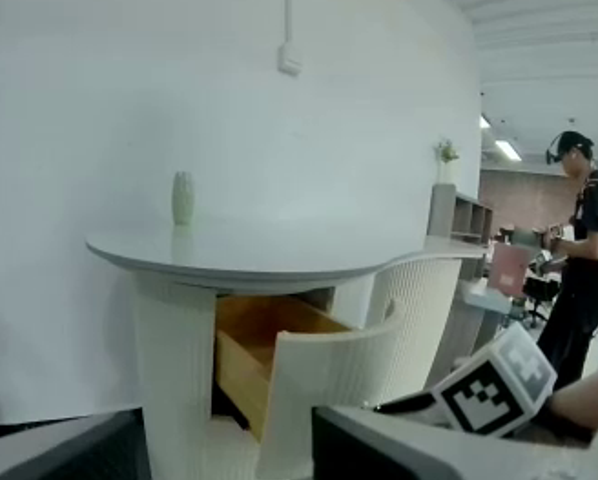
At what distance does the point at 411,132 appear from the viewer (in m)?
1.435

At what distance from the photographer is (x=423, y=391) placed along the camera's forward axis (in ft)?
1.055

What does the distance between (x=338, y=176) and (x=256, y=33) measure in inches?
23.80

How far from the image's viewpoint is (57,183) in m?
0.518

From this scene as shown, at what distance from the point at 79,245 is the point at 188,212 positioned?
32.8 centimetres

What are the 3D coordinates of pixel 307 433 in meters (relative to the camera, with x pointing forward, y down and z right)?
(0.271, 0.214, 0.021)

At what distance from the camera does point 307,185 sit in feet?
3.410

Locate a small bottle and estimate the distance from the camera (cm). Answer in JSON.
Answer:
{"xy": [183, 196], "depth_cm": 60.5}

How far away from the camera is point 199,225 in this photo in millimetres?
637

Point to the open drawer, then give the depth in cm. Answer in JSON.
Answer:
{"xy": [329, 375], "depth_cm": 26.8}

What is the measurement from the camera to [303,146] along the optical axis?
1.006 meters

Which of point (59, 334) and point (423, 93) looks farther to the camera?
point (423, 93)

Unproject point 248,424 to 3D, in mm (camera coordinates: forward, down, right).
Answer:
(336, 263, -58)

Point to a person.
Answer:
[575, 254]

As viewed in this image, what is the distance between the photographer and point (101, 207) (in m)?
0.601

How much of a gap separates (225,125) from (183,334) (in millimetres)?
681

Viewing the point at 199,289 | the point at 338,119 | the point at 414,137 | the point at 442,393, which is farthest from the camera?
the point at 414,137

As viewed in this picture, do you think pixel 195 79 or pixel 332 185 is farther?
pixel 332 185

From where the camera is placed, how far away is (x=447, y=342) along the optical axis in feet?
4.947

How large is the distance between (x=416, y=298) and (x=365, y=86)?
897mm
